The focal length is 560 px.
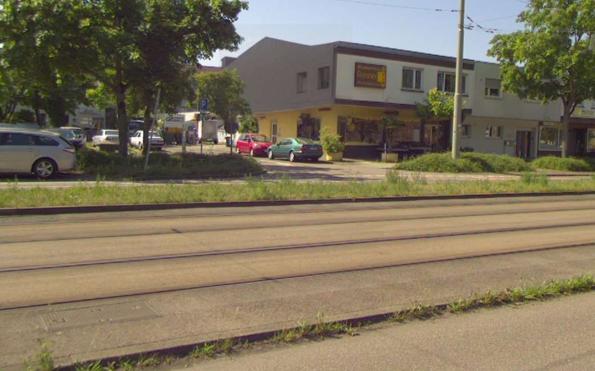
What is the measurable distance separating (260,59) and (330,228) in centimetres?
3357

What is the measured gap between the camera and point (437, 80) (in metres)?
38.7

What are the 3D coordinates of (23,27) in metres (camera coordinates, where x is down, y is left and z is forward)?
(-5.27, 9.50, 19.09)

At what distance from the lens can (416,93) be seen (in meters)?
37.5

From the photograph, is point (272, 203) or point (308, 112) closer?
point (272, 203)

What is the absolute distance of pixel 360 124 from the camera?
46667 mm

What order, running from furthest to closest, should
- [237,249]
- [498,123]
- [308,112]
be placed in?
[498,123] > [308,112] > [237,249]

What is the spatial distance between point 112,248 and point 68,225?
1868mm

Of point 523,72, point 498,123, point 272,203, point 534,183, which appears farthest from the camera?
point 498,123

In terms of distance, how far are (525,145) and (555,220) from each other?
3930 centimetres

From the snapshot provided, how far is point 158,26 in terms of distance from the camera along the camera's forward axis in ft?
69.7

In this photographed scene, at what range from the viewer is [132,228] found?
854cm

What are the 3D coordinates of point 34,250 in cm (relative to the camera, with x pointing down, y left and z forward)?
(75, 317, 678)

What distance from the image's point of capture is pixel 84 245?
23.5 ft

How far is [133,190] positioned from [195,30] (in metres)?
12.0

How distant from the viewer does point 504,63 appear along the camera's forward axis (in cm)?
3750

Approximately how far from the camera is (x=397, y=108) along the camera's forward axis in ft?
129

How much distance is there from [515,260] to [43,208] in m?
7.67

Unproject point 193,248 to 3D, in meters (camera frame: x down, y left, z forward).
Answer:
(0.79, 1.35, 7.37)

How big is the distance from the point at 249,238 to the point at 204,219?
69.5 inches

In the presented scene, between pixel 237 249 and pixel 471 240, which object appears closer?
pixel 237 249

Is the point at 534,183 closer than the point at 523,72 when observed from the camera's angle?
Yes

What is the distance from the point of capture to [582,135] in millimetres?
50965
